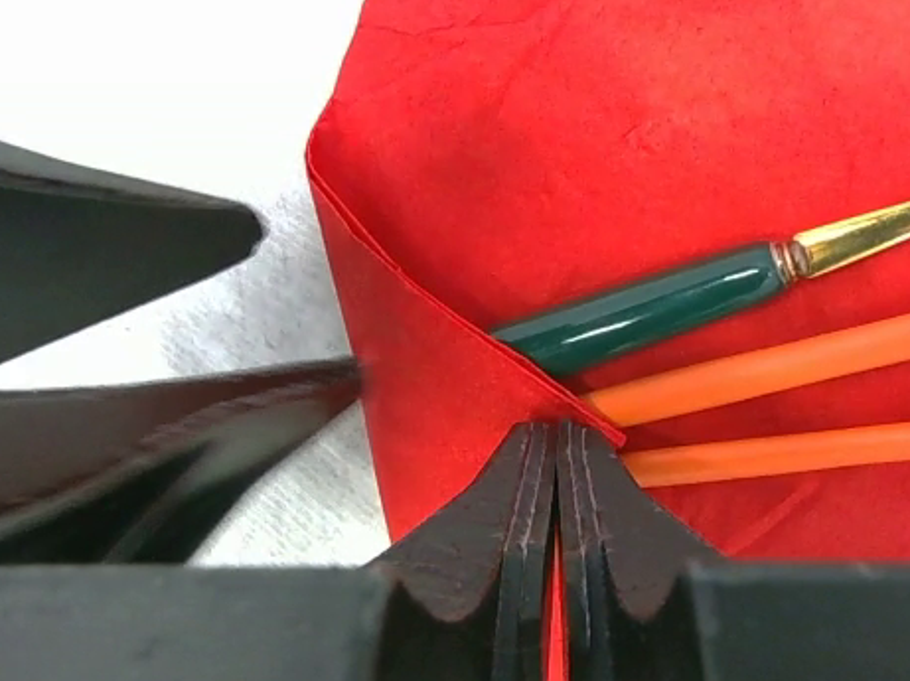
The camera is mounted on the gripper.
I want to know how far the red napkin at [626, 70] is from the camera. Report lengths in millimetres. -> Relative to the camera, the red napkin at [626, 70] sits at a depth of 143 millimetres.
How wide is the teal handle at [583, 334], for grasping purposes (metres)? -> The physical width of the teal handle at [583, 334] comes out to 0.012 metres.
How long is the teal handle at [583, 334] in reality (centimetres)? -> The overall length of the teal handle at [583, 334] works out to 5.0 centimetres.
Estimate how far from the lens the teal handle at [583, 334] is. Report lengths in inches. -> The range from the camera to the teal handle at [583, 334] is 5.7 inches.
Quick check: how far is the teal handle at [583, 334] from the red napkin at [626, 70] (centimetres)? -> The 3D distance between the teal handle at [583, 334] and the red napkin at [626, 70] comes to 4.9 centimetres.
